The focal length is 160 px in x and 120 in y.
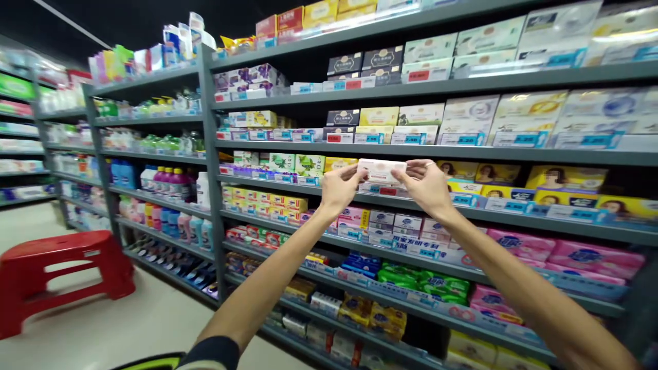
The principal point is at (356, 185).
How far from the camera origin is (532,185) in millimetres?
352

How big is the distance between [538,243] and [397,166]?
38.7 centimetres

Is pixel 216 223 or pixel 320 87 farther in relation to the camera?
pixel 216 223

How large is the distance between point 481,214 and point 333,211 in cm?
34.4

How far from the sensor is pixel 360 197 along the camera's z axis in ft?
1.403

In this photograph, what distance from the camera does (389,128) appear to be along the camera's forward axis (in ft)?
1.314

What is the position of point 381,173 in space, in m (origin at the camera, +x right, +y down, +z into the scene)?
(0.053, -0.033, 0.335)

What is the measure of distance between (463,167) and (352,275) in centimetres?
53.7

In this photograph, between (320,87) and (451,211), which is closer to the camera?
(451,211)

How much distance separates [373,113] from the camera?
410mm

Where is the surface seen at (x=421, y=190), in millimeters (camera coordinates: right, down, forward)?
(116, 12, 283)

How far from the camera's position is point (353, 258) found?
56.1cm

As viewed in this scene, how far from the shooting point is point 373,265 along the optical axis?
1.796ft

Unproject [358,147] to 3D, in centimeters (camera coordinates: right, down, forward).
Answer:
(0.9, -13.6, 43.7)

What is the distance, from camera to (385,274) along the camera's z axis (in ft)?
1.635

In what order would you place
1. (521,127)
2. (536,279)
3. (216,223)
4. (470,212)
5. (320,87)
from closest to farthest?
(536,279) < (521,127) < (470,212) < (320,87) < (216,223)

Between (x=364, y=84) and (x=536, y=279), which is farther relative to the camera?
(x=364, y=84)

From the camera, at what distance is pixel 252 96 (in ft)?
1.711

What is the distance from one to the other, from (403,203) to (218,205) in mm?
760

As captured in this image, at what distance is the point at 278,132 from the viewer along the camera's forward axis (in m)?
0.512

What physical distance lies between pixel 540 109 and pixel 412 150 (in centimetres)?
23.9

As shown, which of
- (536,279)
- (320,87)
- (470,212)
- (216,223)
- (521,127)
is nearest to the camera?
(536,279)

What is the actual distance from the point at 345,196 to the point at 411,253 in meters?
0.317
